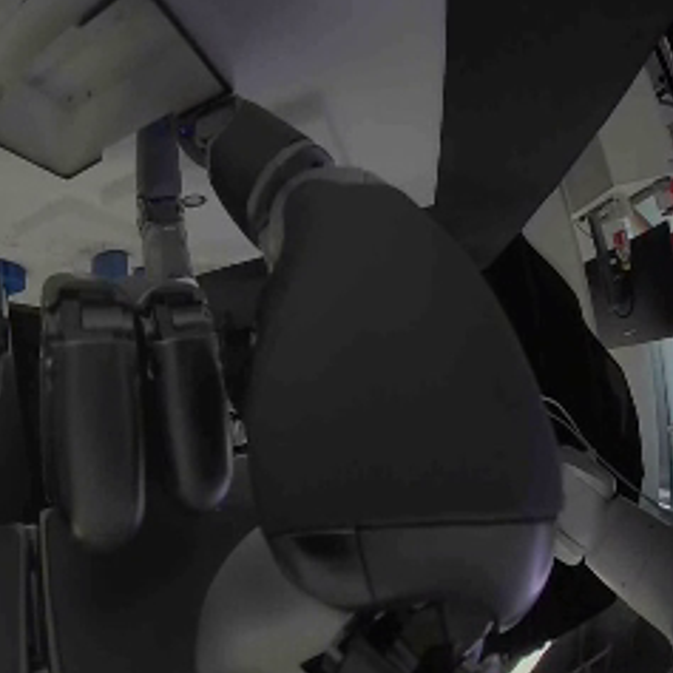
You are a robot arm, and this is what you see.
**Could you estimate how far pixel (572, 183) is from the camera (centimeters)? Leave out the unit.**
143.6

**Could you estimate how far pixel (469, 63) is from the camera (centimeters)? Leave out the unit.**
13.3

**Could you estimate how far pixel (18, 12) is from the camera (centimeters)? Leave out the unit.**
5.6

**Could you estimate how far pixel (208, 41) is from the camera (centimeters)? Leave out the unit.**
7.3

**Could you estimate how far pixel (262, 66) is from the camera (centimeters)? Leave out the unit.**
10.6

**Could you estimate how far pixel (129, 251) is from the camera (centimeters)? Leave out the unit.**
21.5

**how far is pixel (563, 211) from pixel (262, 66) in real life
Use centimeters. Leave out the unit.**
171.5

**What's the camera depth reading for pixel (563, 211) (centimeters)? Leave out the unit.**
147.2

